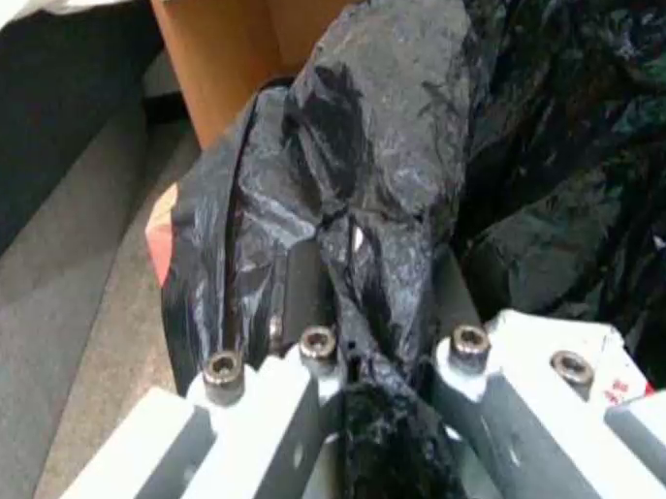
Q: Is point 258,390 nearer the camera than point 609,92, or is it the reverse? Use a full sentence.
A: Between point 609,92 and point 258,390, the nearer to the camera turns out to be point 258,390.
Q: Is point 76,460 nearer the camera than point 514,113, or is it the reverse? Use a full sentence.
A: Between point 514,113 and point 76,460, the nearer to the camera turns out to be point 514,113.
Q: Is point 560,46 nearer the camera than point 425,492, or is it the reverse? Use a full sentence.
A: Between point 425,492 and point 560,46, the nearer to the camera turns out to be point 425,492.
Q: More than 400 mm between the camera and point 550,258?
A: no
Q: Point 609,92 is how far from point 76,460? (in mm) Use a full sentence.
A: Point 76,460 and point 609,92 are 563 mm apart.
